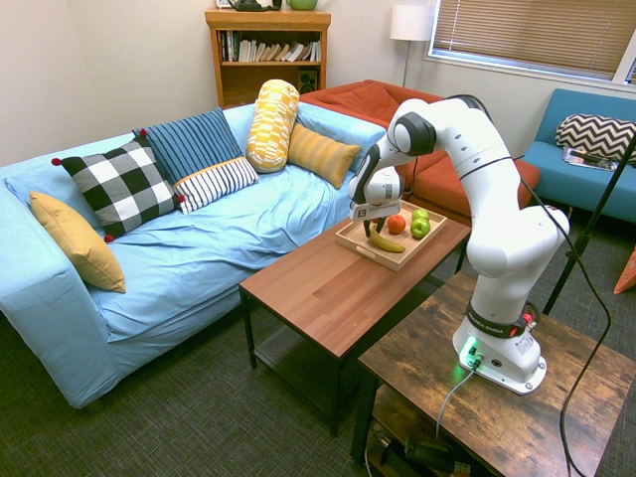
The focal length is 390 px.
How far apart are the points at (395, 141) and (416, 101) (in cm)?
12.3
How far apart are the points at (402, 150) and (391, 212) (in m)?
0.428
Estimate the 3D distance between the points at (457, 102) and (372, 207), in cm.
58.8
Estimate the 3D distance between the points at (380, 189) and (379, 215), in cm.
22.3
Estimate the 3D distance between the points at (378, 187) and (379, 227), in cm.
29.0
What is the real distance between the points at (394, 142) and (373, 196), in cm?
22.1
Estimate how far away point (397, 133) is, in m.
1.071
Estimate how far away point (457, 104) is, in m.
0.900
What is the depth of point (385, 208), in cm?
146.3
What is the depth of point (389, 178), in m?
1.278
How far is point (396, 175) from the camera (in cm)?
128.7
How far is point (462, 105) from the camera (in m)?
0.902
